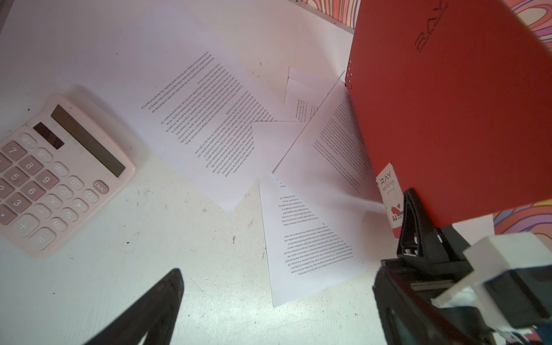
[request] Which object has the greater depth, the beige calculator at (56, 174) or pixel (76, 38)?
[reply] pixel (76, 38)
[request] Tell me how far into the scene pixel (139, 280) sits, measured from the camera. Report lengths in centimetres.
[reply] 26.4 centimetres
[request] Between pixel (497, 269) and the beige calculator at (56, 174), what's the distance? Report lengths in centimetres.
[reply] 41.5 centimetres
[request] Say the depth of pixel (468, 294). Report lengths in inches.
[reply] 6.3 inches
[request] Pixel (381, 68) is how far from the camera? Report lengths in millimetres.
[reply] 273 millimetres
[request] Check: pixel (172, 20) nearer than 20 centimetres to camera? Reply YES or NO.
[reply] NO
